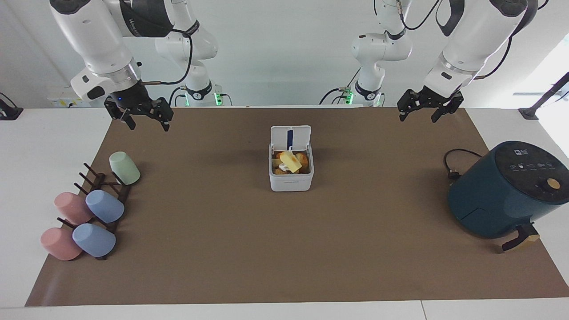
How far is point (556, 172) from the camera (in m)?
0.749
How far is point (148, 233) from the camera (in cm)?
89.0
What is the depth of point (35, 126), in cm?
114.4
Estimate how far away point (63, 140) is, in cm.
111.0
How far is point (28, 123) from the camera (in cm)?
115.7
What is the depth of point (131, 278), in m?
0.810
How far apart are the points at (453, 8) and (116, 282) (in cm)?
109.4
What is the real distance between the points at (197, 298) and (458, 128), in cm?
121.2
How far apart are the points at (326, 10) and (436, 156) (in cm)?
100.0
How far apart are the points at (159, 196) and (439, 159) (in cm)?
107.5
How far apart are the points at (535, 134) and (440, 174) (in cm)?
53.5
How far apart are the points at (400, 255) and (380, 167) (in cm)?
33.5
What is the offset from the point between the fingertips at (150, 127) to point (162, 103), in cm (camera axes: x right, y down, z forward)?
6.9, -4.9, -8.2
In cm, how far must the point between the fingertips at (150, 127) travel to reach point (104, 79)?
20.9
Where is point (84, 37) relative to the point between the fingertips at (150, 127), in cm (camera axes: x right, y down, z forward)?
1.7, -12.5, -26.5
